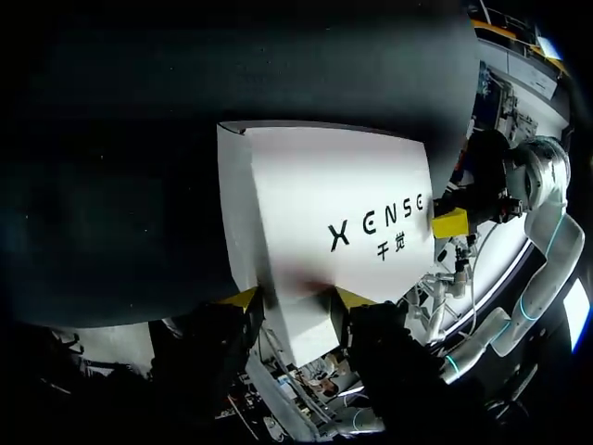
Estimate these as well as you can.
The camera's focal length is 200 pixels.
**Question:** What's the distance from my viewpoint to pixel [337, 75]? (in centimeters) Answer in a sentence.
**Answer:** Relative to the camera, pixel [337, 75] sits at a depth of 12.2 centimeters.

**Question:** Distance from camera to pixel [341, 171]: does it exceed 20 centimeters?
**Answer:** no

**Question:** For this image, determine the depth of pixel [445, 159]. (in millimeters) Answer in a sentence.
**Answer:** The camera is separated from pixel [445, 159] by 363 millimeters.

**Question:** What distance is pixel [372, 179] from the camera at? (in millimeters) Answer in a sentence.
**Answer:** Pixel [372, 179] has a depth from the camera of 114 millimeters.

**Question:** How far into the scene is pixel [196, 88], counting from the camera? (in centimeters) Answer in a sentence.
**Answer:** The camera is separated from pixel [196, 88] by 8.2 centimeters.

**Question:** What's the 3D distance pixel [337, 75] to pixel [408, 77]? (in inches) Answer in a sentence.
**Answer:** The direct distance between pixel [337, 75] and pixel [408, 77] works out to 4.6 inches.

